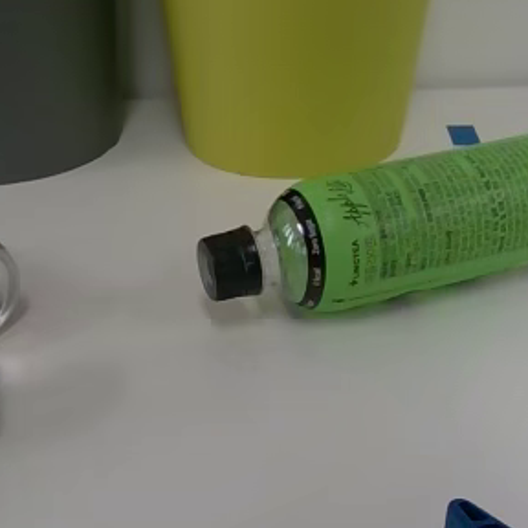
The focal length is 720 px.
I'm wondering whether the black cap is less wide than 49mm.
Yes
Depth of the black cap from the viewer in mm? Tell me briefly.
The scene depth at the black cap is 317mm.
